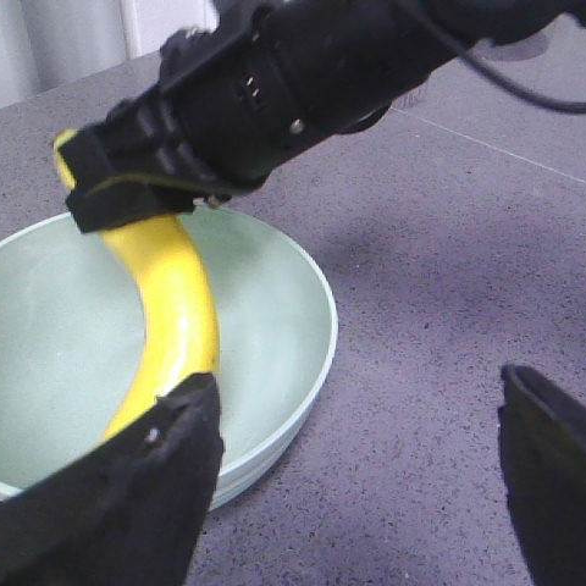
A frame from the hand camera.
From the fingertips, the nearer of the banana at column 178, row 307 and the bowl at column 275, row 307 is the banana.
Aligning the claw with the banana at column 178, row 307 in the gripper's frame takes 8.8 cm to the left and 5.3 cm down.
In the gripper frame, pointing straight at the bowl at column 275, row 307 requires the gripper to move down.
